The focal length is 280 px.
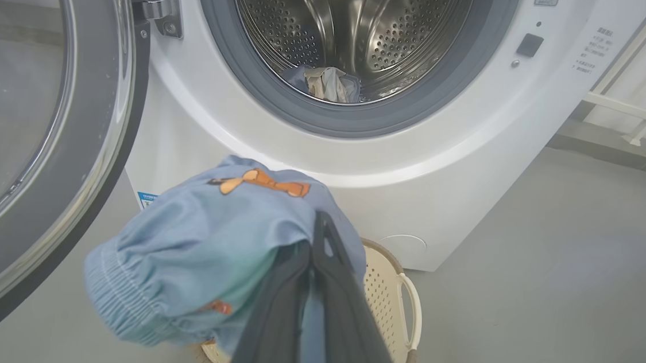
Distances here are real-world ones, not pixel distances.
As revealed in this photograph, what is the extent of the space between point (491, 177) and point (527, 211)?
542 millimetres

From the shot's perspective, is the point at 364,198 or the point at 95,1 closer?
the point at 95,1

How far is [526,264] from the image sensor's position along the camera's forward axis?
0.665 metres

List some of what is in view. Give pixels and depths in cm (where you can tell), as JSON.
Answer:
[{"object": "basket", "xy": [391, 291], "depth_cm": 44.3}, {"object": "clothes", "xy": [194, 251]}]

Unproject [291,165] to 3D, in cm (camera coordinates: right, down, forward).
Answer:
(-4.7, -2.3, 41.8)

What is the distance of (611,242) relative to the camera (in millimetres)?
775

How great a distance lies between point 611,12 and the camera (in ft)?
0.844

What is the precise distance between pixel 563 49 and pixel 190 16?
39.9 centimetres

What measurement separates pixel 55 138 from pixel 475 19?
40.6cm

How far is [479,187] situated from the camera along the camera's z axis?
1.384 ft

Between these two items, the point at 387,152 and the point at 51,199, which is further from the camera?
the point at 387,152

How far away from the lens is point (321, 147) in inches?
15.72

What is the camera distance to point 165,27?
0.285 meters

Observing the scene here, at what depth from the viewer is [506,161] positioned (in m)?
0.386

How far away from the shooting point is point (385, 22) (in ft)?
1.932

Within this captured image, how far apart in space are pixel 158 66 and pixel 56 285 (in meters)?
0.420

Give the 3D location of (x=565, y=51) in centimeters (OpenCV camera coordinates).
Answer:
(25.9, -13.9, 28.8)

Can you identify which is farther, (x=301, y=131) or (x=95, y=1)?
(x=301, y=131)
